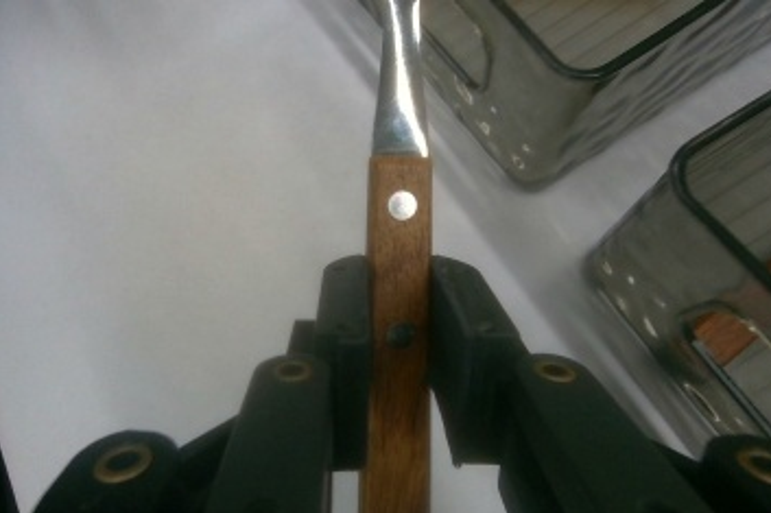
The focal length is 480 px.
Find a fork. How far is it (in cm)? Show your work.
Pixel: (396, 287)
Endpoints: (370, 261), (429, 262)
Apparent span = √((429 - 370)² + (262 - 261)²) = 59 px
Actual span ≈ 1.1 cm
Depth = focal length × actual span / apparent span = 480 × 1.1 / 59 = 8.9 cm
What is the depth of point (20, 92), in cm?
25.2
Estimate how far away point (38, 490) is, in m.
0.19
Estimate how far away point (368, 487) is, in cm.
8.4
